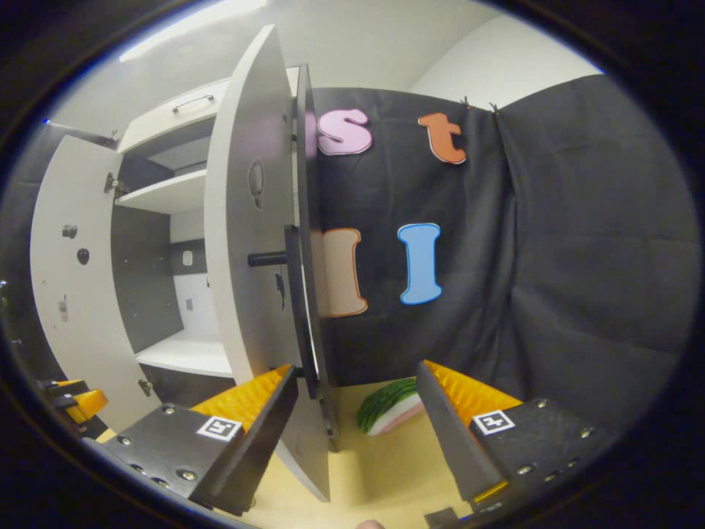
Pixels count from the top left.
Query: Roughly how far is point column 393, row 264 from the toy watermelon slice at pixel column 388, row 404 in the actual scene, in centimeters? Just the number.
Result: 47
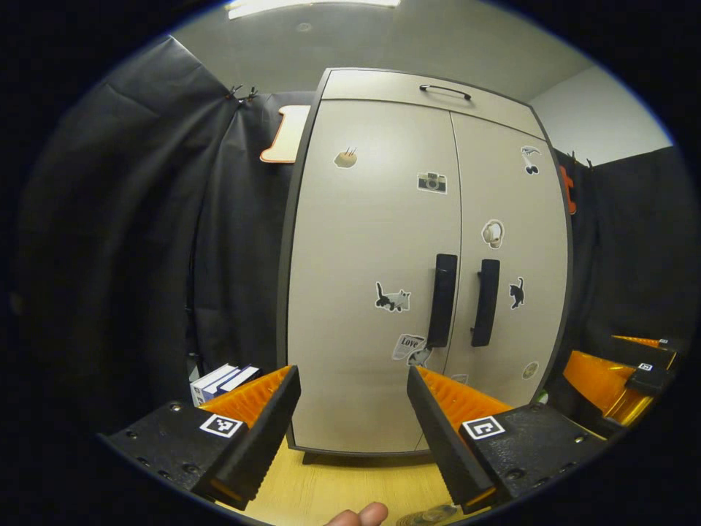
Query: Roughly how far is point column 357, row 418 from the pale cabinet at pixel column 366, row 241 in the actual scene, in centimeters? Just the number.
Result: 33
